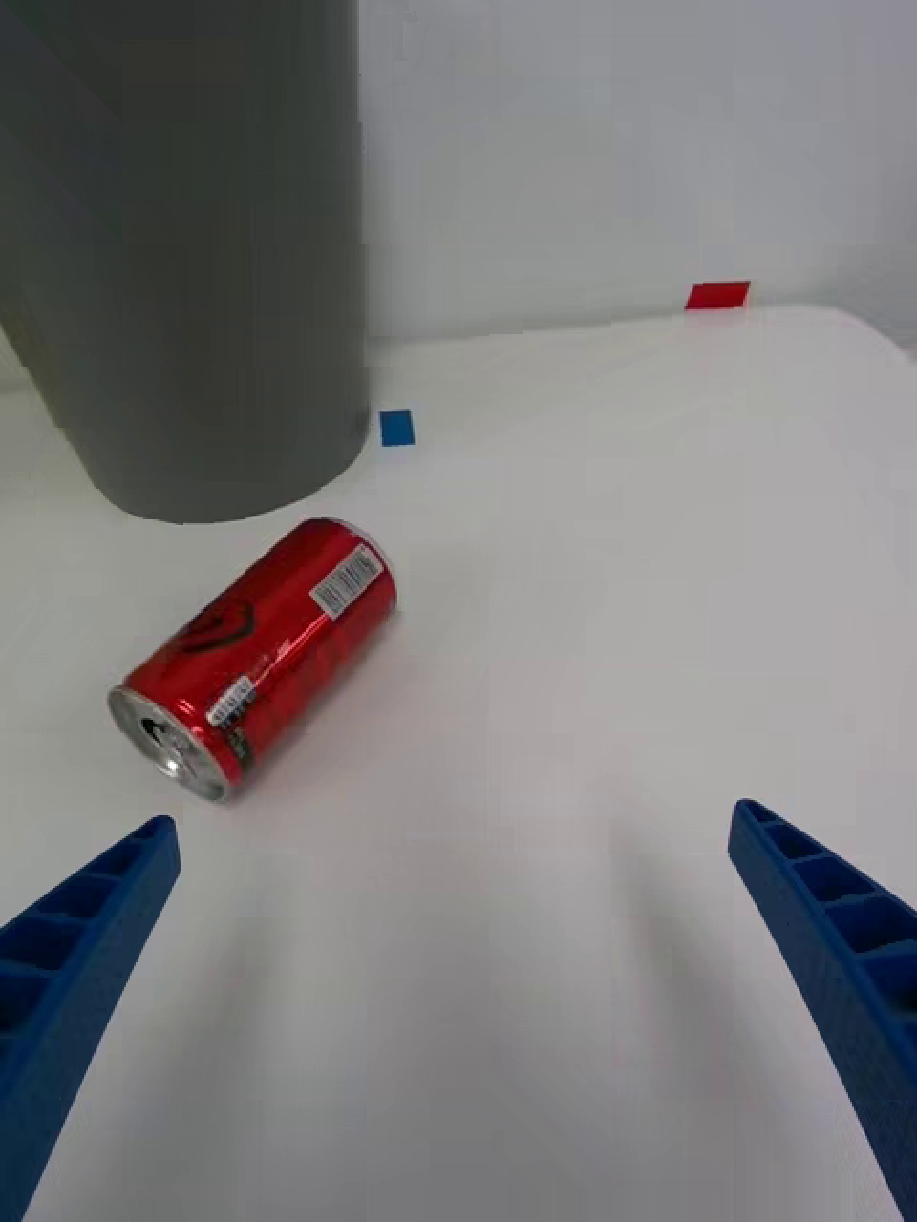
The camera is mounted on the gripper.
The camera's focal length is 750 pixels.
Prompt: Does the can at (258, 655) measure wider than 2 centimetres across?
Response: yep

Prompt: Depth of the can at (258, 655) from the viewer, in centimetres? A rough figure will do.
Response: Roughly 25 centimetres from the viewpoint.

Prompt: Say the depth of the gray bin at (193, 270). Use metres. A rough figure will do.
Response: It's about 0.28 metres away.

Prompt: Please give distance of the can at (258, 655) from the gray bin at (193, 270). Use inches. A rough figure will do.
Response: Close to 6 inches.

